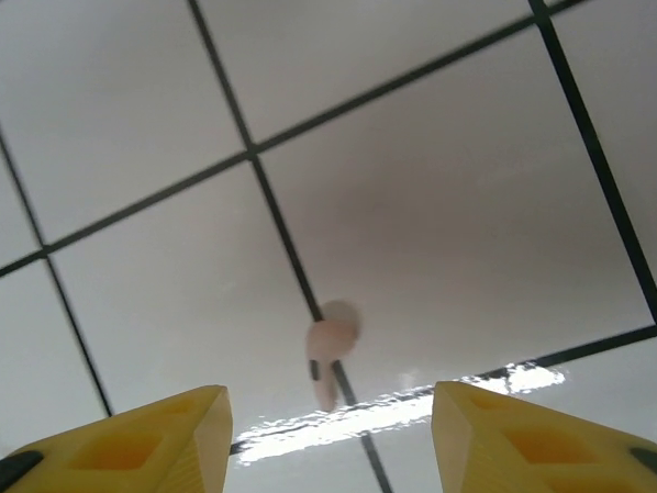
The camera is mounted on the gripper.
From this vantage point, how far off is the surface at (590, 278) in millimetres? 133 mm
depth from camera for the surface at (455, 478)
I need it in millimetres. 79 mm
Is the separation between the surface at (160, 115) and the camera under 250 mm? yes
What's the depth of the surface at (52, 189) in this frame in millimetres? 172 mm
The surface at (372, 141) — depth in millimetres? 143 mm
